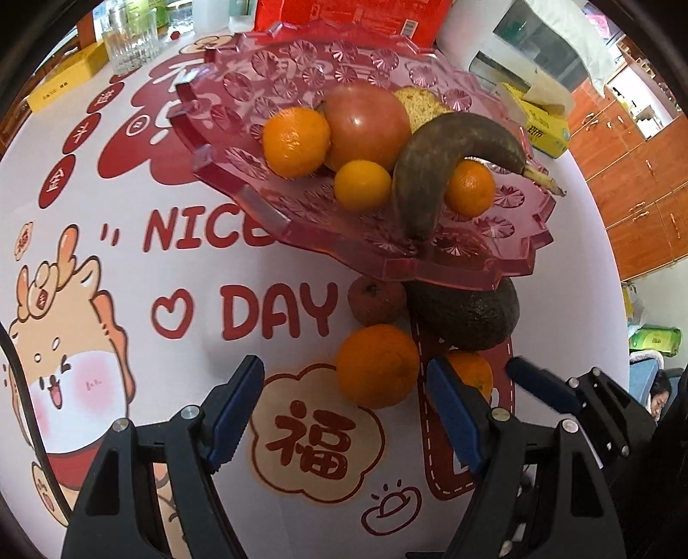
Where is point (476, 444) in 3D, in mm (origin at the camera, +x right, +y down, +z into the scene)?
(40, 46, 62)

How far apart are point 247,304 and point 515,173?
8.29 inches

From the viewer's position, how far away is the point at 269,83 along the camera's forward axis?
0.514ft

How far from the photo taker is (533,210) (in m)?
0.144

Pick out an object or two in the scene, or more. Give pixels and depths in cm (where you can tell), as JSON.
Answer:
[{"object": "pink plastic tray", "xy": [224, 112], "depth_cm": 12.2}, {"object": "dark banana", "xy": [434, 171], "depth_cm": 12.1}, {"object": "small brownish fruit", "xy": [376, 301], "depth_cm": 13.7}, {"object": "glass", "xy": [128, 38]}, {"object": "reddish round fruit", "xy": [366, 125], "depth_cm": 13.0}, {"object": "dark avocado", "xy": [468, 313], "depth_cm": 13.0}]

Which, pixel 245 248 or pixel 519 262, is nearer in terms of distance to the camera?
pixel 519 262

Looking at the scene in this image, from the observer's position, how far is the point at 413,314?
0.557 ft

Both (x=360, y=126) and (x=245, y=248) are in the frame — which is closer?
(x=360, y=126)

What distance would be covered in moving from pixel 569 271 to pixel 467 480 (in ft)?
0.877

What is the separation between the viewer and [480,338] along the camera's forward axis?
134 mm

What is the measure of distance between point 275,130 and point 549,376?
0.204 m

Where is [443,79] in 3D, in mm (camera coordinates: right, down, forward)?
(103, -217, 190)

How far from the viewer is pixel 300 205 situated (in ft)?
0.385

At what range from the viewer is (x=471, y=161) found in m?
0.139

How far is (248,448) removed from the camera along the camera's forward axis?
12.5 centimetres

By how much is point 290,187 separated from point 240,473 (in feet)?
0.542

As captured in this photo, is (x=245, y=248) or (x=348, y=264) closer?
(x=348, y=264)

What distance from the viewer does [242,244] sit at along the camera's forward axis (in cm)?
15.4
